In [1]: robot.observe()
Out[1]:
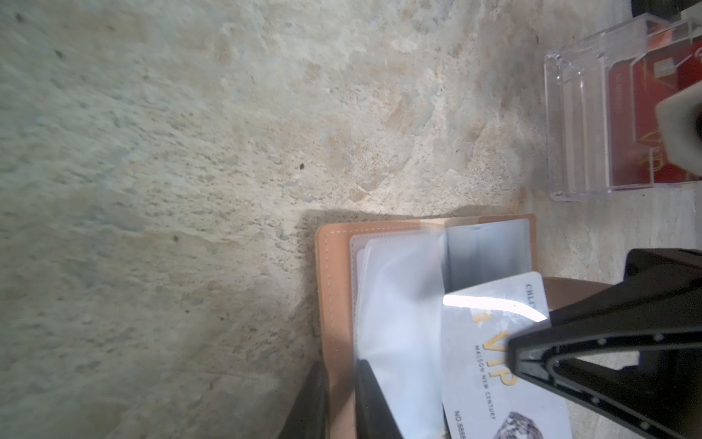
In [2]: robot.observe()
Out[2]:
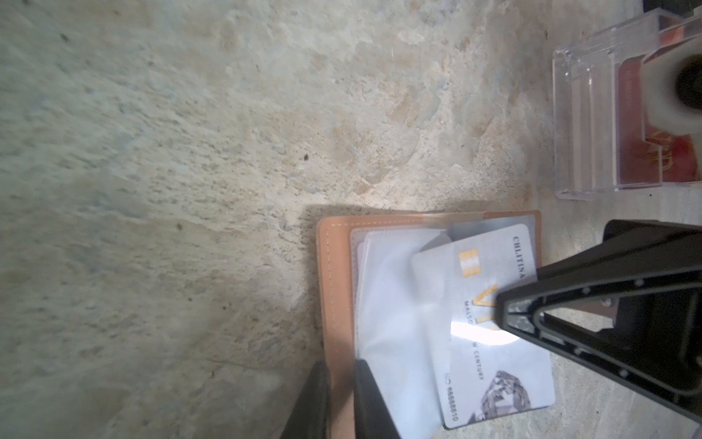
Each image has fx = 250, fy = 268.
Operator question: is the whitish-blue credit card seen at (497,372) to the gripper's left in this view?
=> no
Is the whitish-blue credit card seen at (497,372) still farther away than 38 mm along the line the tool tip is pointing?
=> no
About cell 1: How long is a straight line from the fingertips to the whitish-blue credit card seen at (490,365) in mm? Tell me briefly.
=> Something like 85 mm.
